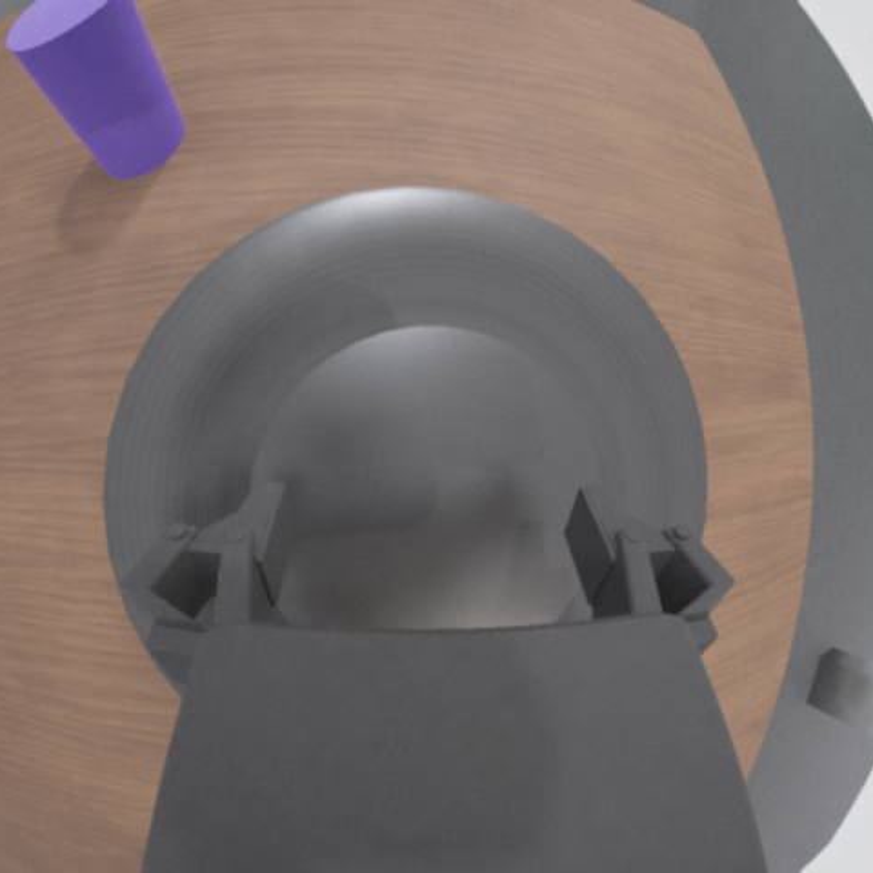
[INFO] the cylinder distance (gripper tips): 162 millimetres
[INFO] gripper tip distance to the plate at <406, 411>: 36 millimetres
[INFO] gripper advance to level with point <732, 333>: 79 millimetres
